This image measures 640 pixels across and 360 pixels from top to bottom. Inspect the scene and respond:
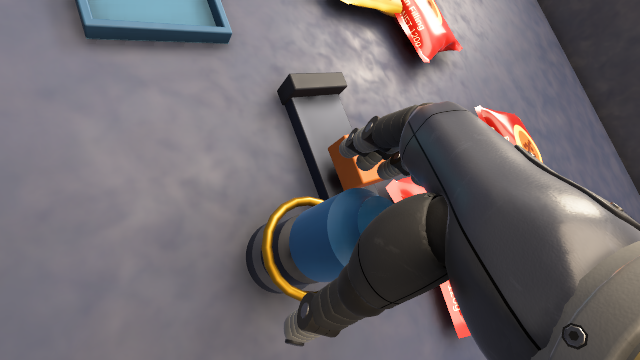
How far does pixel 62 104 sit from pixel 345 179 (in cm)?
24.4

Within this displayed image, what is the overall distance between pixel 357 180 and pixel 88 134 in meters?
0.228

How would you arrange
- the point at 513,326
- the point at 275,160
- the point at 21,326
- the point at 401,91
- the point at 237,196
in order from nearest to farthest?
the point at 513,326, the point at 21,326, the point at 237,196, the point at 275,160, the point at 401,91

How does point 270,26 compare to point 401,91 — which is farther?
point 401,91

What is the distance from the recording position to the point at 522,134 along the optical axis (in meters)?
0.535

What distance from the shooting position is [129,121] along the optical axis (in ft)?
0.895

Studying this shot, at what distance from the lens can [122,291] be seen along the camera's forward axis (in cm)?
23.3

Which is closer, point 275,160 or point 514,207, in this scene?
point 514,207

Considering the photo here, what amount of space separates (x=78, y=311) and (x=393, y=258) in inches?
9.13

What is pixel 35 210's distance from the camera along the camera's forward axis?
0.223 meters

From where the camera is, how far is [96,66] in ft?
0.896

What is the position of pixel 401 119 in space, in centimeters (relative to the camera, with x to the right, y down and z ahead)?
(3.8, -2.8, 14.7)

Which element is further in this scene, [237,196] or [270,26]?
[270,26]

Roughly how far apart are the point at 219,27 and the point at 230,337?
0.976ft

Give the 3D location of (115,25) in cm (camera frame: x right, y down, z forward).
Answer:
(-17.7, -13.4, 27.5)

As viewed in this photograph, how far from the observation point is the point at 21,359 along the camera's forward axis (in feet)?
0.646

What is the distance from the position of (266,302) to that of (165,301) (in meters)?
0.083

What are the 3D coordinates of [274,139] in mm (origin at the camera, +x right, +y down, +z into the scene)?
(-49, -44, 342)

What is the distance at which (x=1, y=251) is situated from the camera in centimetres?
20.7

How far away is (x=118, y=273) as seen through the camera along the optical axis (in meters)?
0.235

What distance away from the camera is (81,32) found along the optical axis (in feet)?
0.905

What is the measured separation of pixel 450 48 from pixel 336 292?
549mm

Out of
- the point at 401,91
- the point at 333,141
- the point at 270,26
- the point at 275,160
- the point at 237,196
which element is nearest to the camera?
the point at 237,196
